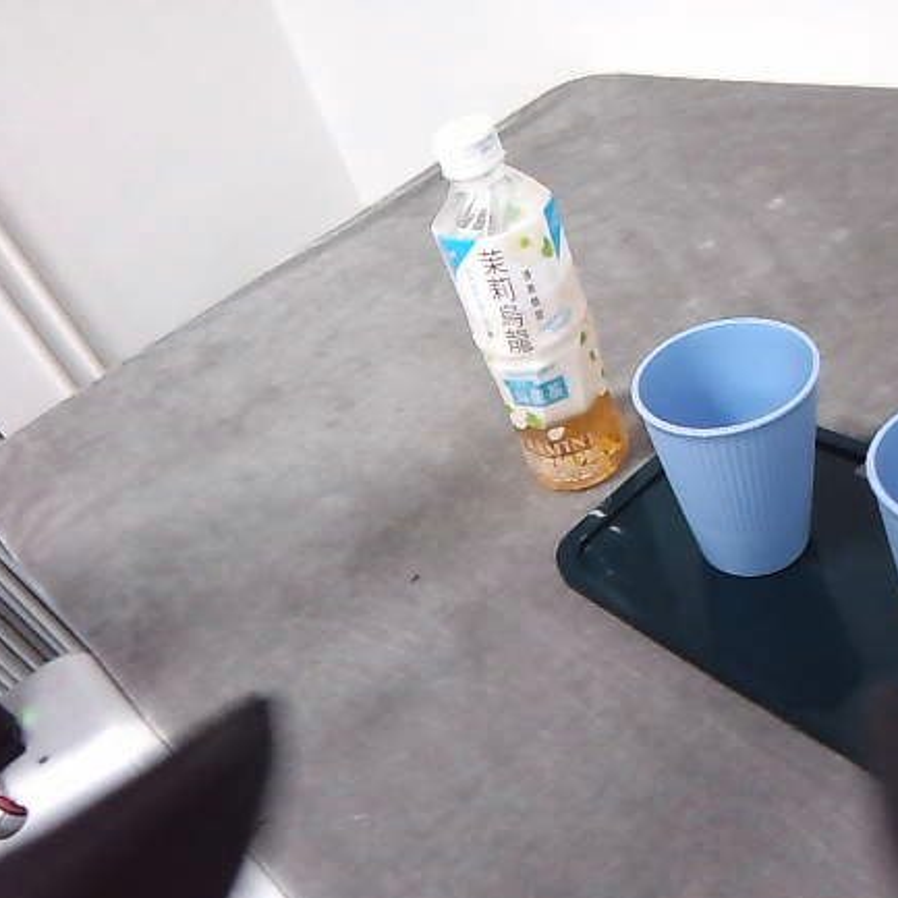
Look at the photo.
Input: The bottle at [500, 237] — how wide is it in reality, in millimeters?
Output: approximately 58 millimeters
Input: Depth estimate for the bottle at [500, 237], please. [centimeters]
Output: approximately 43.0 centimeters
